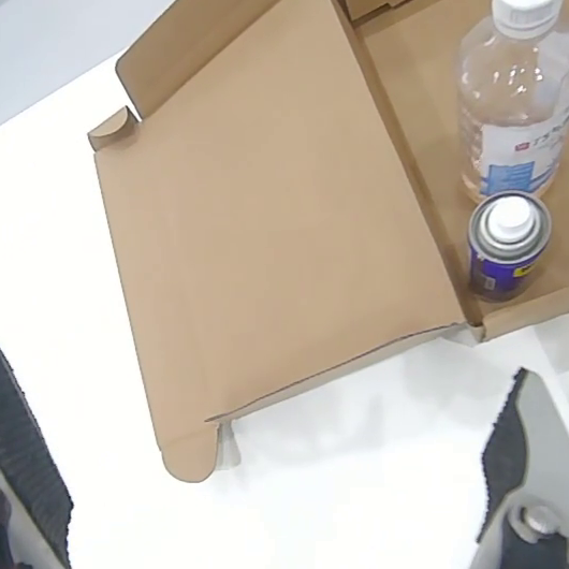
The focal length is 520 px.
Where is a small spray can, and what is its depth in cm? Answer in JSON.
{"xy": [509, 230], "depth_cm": 27.7}
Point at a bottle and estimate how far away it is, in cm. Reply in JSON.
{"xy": [523, 60], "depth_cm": 24.4}
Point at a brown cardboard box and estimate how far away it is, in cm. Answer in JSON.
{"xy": [289, 206], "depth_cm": 39.4}
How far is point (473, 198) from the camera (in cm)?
38.5
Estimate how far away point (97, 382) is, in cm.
48.2
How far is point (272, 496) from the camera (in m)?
0.41
